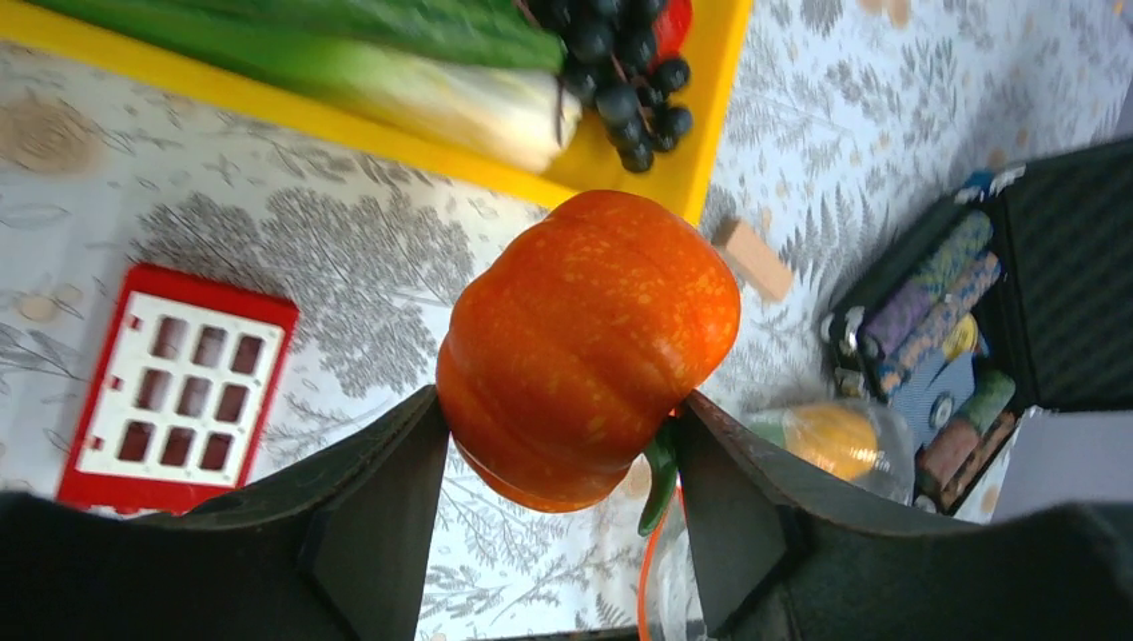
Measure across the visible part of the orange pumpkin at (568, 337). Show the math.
Actual size ≈ 5.1 cm
Endpoints: (488, 270), (664, 418)
Size in pixels = √((664 − 488)² + (418 − 270)²) = 230 px
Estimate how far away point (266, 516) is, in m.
0.065
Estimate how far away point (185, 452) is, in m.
0.236
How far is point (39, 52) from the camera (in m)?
0.217
